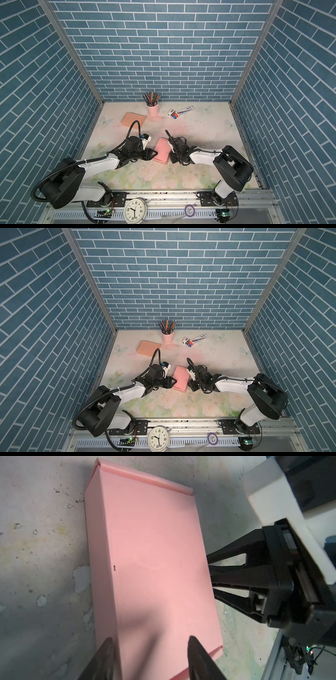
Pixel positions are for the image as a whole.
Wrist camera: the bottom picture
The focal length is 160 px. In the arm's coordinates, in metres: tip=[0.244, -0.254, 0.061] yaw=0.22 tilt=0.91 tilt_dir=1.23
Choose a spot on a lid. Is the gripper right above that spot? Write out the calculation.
Lid: at (150, 558)
Spot straight below the gripper: (141, 641)
Gap right in the image ≈ 0.007 m
Gap up in the image ≈ 0.052 m
Image right, in the arm's axes = (cos(yaw), sin(yaw)) = (cos(0.22), sin(0.22)) = (0.976, 0.218)
Image up, in the arm's axes = (-sin(yaw), cos(yaw)) = (-0.218, 0.976)
Move = gap right * image right + gap up * image up = 0.007 * (0.976, 0.218) + 0.052 * (-0.218, 0.976) = (-0.005, 0.052) m
Goal = tip + move = (0.244, -0.254) + (-0.005, 0.052) = (0.239, -0.202) m
Length of the move = sqrt((-0.005)^2 + 0.052^2) = 0.052 m
Lined up (within 0.02 m)? 0.052 >= 0.02, so no
